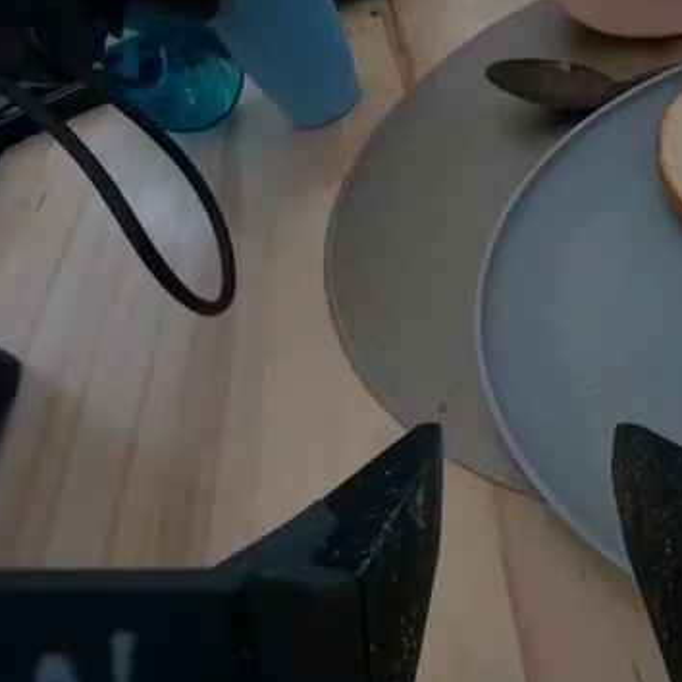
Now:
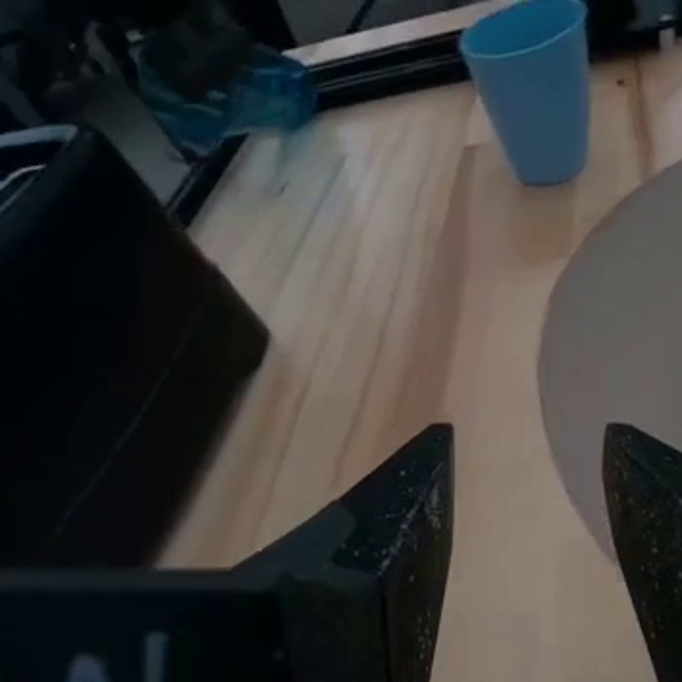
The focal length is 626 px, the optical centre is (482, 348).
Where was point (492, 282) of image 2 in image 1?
[270, 223]
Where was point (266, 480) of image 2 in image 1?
[53, 486]
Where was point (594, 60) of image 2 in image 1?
[343, 1]
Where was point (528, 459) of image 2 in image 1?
[326, 372]
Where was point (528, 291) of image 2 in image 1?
[307, 221]
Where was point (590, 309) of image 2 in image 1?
[369, 218]
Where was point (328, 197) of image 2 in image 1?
[92, 195]
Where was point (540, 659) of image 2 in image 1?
hidden
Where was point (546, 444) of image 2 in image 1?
[341, 352]
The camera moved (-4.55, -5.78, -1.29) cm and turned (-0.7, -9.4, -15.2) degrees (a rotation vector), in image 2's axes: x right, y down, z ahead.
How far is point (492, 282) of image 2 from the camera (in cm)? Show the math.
Match in image 1: (270, 223)
Lens distortion: small
With the camera's turn undone = (270, 223) rotated by (0.7, 9.4, 15.2) degrees = (417, 183)
Parallax in y = 183 - 282 = -99 px
Pixels from centre = 183 - 348 = -165 px
Depth = (focal length · move down - pixels from centre · move ahead) / parallax = (626 · (-5.78) - (-165) · (-1.29)) / (-99) = (-3618.28 - 212.85) / (-99) = -3831.13 / (-99) = 38.7 cm
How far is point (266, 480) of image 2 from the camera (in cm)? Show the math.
Match in image 1: (53, 486)
Lens distortion: small
With the camera's turn undone = (53, 486) rotated by (0.7, 9.4, 15.2) degrees = (172, 372)
Parallax in y = 372 - 480 = -108 px
Pixels from centre = 372 - 348 = 24 px
Depth = (focal length · move down - pixels from centre · move ahead) / parallax = (626 · (-5.78) - 24 · (-1.29)) / (-108) = (-3618.28 - (-30.96)) / (-108) = -3587.32 / (-108) = 33.2 cm
